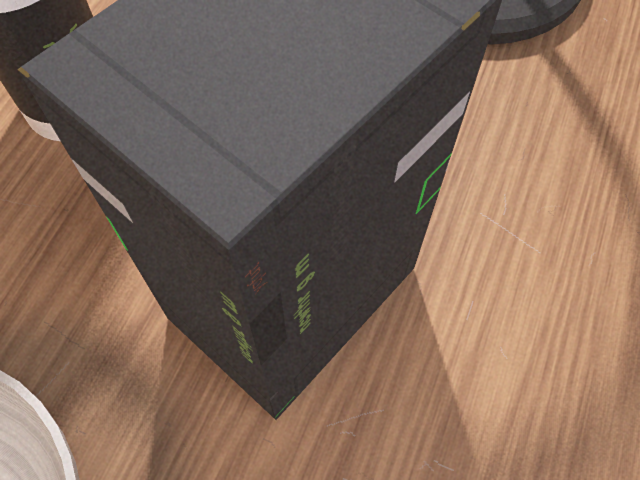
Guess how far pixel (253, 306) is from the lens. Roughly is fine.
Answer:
Around 6 in.
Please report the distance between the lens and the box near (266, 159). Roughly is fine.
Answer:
5 in from the camera.
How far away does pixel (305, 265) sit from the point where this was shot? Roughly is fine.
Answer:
The camera is 7 in from pixel (305, 265).
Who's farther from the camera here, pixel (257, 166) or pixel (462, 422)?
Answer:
Pixel (462, 422) is farther.
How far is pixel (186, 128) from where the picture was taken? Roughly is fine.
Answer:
Looks like 5 in.
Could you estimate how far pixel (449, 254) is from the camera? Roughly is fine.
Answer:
12 in.
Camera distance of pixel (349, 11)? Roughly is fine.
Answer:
Pixel (349, 11) sits about 6 in away.
